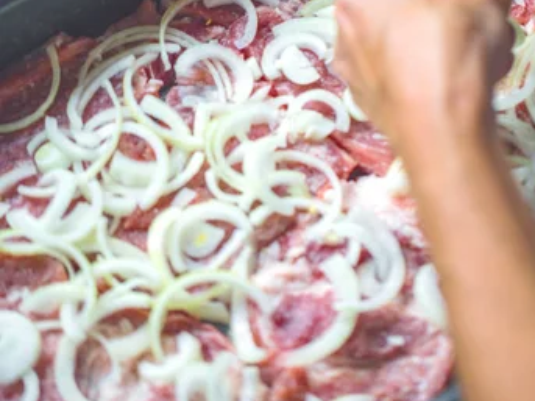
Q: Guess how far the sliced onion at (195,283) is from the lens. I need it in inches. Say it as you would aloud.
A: Thirty-three inches
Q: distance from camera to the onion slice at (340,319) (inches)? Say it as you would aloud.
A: Thirty-two inches
